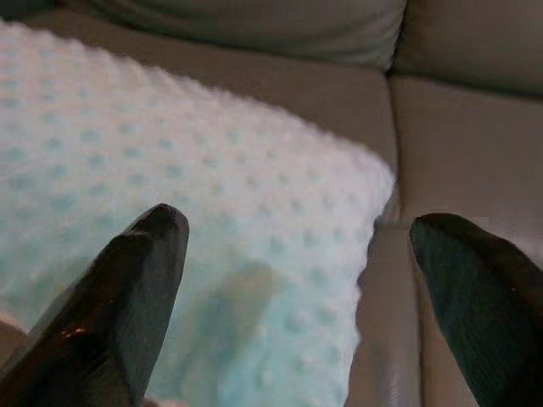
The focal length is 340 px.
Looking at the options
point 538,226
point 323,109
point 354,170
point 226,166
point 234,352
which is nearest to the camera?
point 234,352

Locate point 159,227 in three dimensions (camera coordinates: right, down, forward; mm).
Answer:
(-29, 7, 86)

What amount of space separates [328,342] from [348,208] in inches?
3.21

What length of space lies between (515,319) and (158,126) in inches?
6.96

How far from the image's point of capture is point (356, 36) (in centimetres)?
48.1

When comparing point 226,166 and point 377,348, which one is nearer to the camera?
point 226,166

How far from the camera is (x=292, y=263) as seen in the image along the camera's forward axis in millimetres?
159

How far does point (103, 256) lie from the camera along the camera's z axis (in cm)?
7.1

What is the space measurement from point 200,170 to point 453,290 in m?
0.128

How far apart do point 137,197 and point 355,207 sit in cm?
12.4

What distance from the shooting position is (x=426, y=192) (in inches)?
15.06

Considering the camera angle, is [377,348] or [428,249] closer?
[428,249]

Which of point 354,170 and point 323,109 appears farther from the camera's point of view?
point 323,109

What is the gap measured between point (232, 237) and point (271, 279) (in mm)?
26

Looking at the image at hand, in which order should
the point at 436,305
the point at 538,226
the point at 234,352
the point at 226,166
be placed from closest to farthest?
1. the point at 436,305
2. the point at 234,352
3. the point at 226,166
4. the point at 538,226

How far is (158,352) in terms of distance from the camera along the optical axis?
0.083 metres

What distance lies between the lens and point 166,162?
0.562 feet

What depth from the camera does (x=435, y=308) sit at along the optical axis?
9.2 cm

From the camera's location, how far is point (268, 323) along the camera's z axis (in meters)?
0.140

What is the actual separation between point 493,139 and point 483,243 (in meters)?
0.439

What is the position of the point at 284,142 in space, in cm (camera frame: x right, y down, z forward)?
(0.7, -3.7, 21.7)

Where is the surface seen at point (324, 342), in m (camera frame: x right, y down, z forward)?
(0.022, 0.061, 0.145)

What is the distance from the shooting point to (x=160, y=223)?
0.289ft
